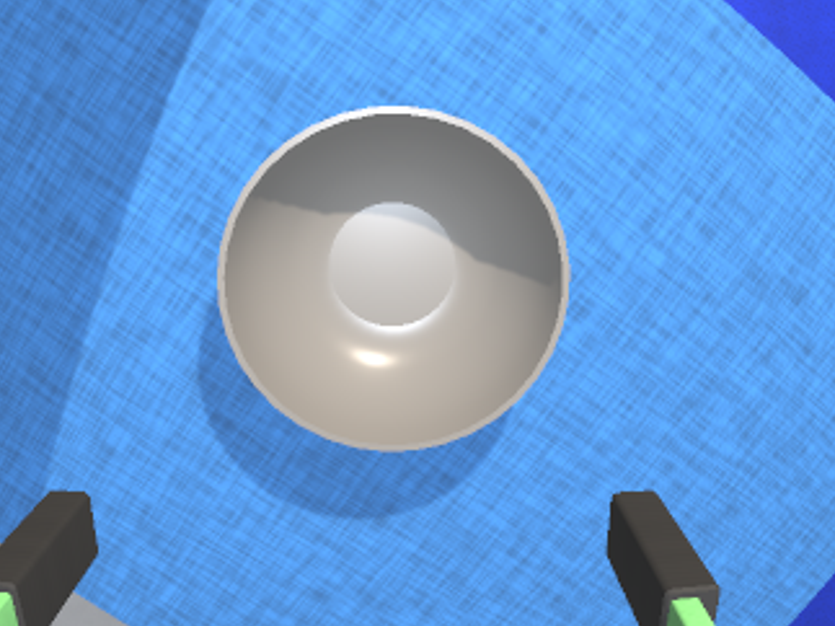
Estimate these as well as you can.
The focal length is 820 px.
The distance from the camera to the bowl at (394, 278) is 0.38 m.
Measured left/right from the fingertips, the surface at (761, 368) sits 0.19 m right.
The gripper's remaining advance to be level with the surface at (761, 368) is 0.26 m.
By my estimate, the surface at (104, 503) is 0.40 m from the camera.
